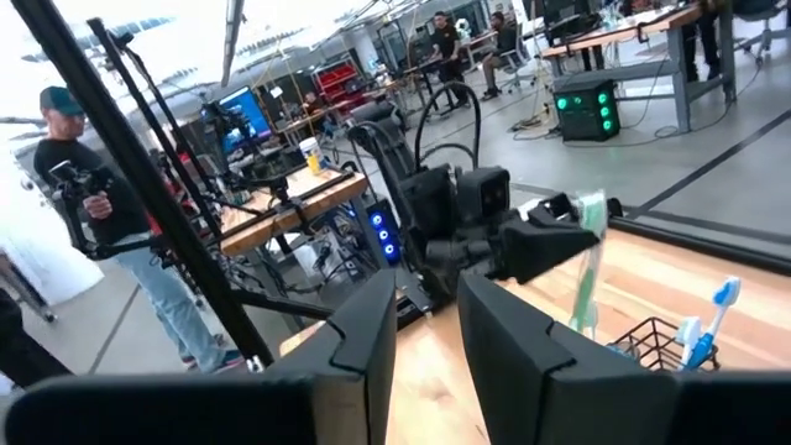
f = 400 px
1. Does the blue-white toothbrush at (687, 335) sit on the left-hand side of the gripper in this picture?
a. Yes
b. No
b. No
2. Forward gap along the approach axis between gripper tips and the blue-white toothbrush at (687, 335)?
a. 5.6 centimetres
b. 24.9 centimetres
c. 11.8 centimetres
b. 24.9 centimetres
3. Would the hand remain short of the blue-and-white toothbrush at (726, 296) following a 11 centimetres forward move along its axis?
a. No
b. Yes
b. Yes
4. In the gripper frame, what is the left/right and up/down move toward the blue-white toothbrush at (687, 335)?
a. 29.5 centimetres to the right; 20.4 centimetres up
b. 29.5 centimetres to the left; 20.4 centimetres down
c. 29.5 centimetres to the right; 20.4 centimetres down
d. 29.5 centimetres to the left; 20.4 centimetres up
c. 29.5 centimetres to the right; 20.4 centimetres down
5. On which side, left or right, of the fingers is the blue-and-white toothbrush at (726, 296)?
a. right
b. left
a. right
